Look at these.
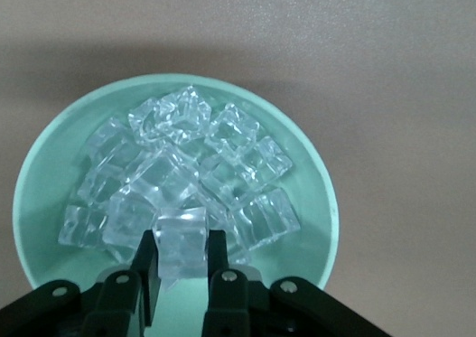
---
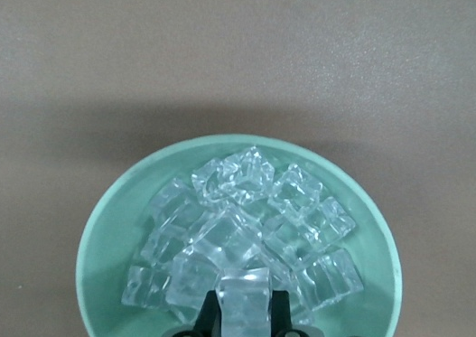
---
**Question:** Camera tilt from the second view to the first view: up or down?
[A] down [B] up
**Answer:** A

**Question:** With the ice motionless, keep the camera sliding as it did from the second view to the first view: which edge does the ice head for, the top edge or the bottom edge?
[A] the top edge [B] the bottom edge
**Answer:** A

